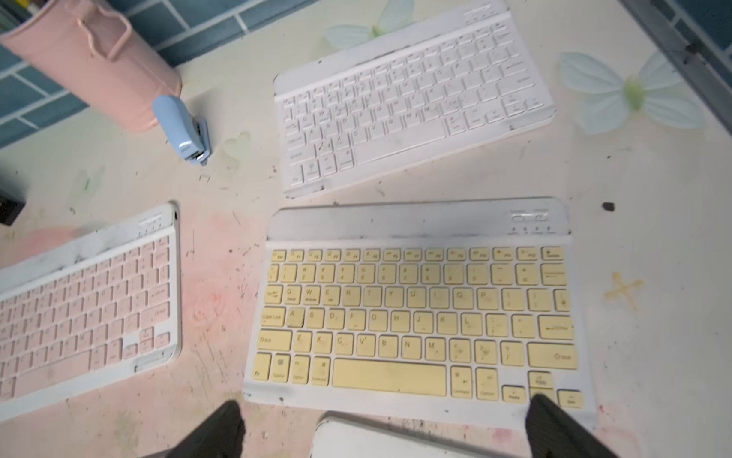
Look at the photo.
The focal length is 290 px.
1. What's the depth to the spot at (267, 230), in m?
0.278
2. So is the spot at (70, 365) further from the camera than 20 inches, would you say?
No
